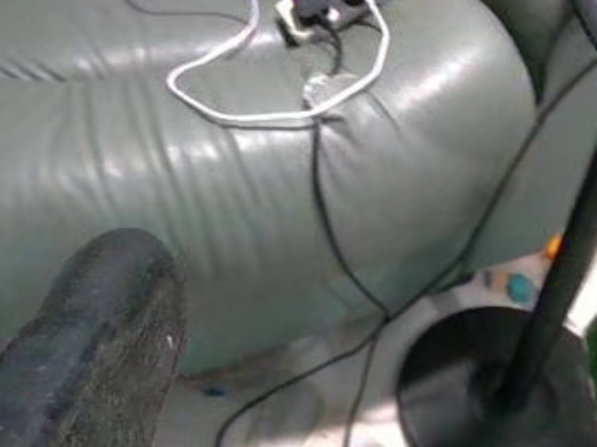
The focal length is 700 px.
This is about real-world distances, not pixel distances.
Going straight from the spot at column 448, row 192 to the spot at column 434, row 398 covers 13.5 inches.
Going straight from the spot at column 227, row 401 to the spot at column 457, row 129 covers 19.0 inches.
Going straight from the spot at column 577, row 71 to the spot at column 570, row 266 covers 7.5 inches.
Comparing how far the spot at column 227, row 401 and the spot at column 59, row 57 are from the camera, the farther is the spot at column 227, row 401.
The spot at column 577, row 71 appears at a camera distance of 26.1 inches.
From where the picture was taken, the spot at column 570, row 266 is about 26.6 inches away.
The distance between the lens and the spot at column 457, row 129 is 25.5 inches.
